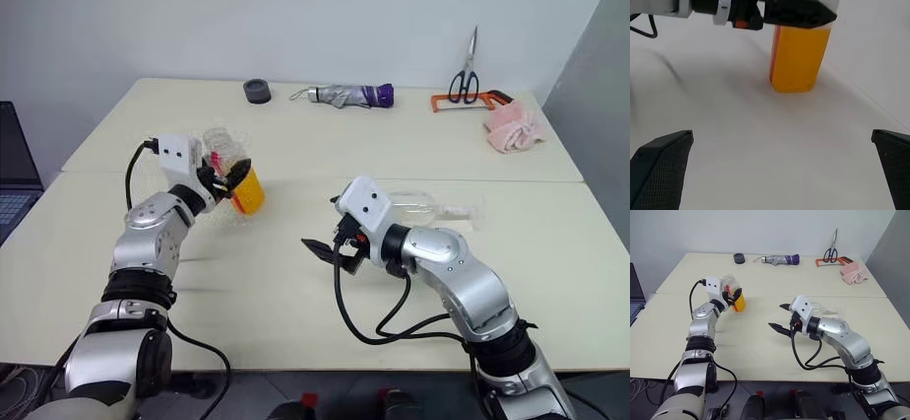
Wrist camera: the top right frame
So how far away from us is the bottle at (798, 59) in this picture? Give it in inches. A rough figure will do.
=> approximately 12in
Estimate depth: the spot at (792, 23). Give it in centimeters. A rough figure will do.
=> approximately 26cm
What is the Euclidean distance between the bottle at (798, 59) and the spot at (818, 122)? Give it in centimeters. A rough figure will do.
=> approximately 7cm
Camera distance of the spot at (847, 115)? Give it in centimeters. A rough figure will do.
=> approximately 32cm
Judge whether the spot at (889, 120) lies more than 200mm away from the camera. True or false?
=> true
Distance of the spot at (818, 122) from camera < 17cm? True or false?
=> false
